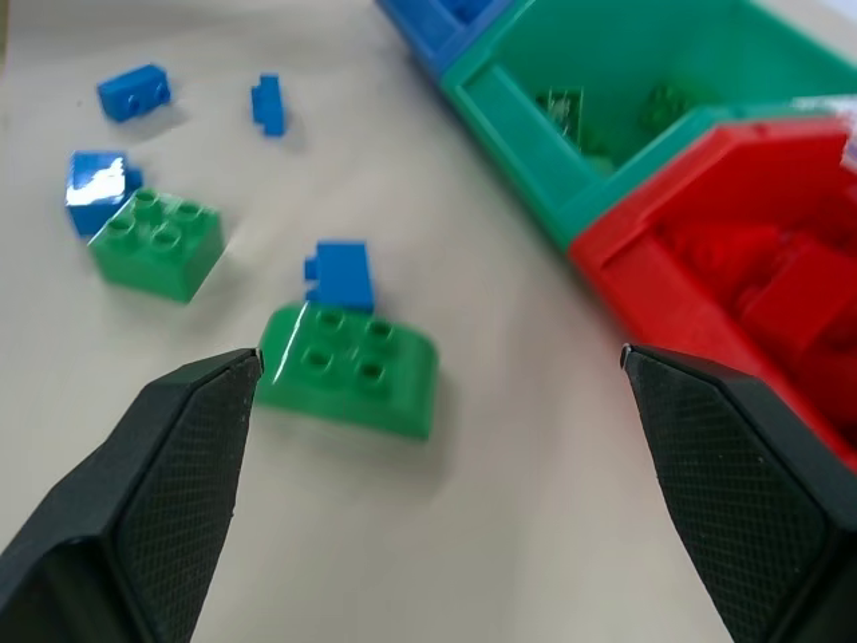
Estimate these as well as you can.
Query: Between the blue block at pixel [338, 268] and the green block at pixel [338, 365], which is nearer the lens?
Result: the green block
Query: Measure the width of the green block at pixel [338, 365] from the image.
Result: 3.6 cm
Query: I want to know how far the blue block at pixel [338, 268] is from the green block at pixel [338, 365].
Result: 4.8 cm
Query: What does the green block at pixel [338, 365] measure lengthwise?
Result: 5.9 cm
